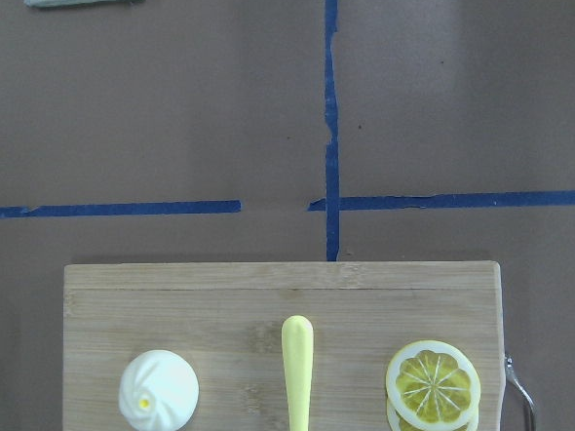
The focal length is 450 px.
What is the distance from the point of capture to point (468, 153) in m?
0.322

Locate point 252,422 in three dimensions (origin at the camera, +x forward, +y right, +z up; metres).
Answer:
(0.324, -0.025, -0.150)

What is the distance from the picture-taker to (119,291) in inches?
13.93

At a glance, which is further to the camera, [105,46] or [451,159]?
[105,46]

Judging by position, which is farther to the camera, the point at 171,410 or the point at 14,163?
the point at 14,163

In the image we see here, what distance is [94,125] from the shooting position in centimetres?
38.6

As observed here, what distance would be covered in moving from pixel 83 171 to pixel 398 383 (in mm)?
303

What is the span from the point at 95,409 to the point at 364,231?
25.1 cm

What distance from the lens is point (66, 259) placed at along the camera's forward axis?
383 mm

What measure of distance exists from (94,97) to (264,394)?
0.283 m

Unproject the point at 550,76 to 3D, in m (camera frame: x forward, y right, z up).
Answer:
(0.314, 0.182, 0.096)

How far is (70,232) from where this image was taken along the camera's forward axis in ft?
1.260

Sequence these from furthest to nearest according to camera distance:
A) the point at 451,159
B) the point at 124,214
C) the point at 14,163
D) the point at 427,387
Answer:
the point at 14,163 > the point at 124,214 > the point at 451,159 > the point at 427,387

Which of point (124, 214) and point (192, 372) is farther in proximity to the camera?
point (124, 214)

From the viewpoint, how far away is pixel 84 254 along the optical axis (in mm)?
380

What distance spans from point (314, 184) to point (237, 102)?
9.1 centimetres

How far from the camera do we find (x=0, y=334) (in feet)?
1.286

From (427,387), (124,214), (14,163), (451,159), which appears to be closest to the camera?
(427,387)

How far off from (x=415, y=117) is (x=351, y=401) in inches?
8.15

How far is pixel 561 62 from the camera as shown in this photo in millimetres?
314

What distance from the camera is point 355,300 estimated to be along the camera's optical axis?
316 millimetres

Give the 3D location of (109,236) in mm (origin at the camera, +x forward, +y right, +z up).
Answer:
(376, -149, -18)

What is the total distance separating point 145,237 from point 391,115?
0.712 feet
